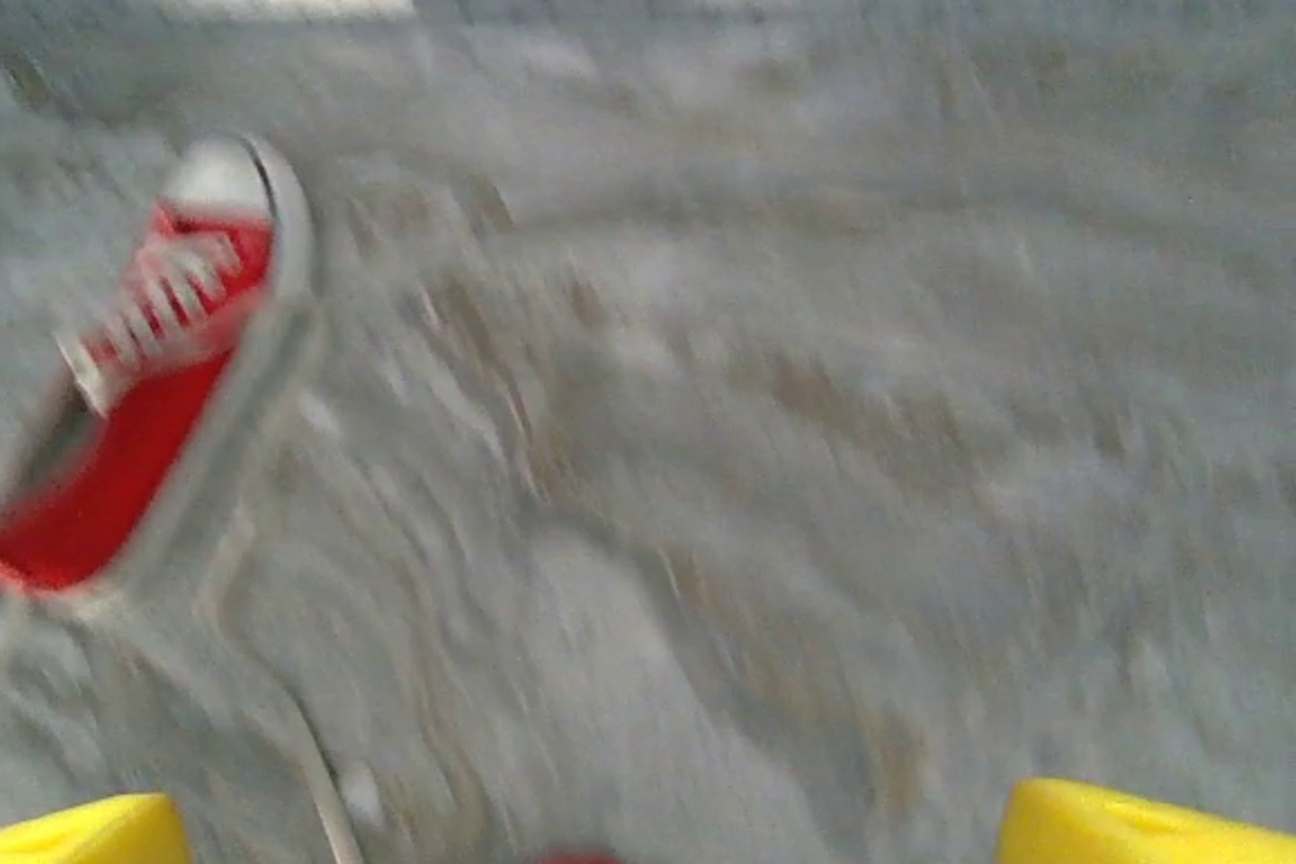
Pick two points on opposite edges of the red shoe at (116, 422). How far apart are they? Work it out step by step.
Actual size ≈ 24.3 cm
Opposite edges: (9, 584), (289, 165)
Size in pixels = sqrt((289 - 9)^2 + (584 - 165)^2) = 504 px
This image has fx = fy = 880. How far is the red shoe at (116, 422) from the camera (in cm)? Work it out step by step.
Distance = focal length * actual size / size in pixels = 880 * 24.3 / 504 = 42.4 cm
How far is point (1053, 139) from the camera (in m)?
0.39
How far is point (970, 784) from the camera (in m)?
0.29
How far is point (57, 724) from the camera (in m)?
0.38
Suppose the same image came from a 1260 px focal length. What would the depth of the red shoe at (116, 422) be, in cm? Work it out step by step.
Distance = focal length * actual size / size in pixels = 1260 * 24.3 / 504 = 60.8 cm
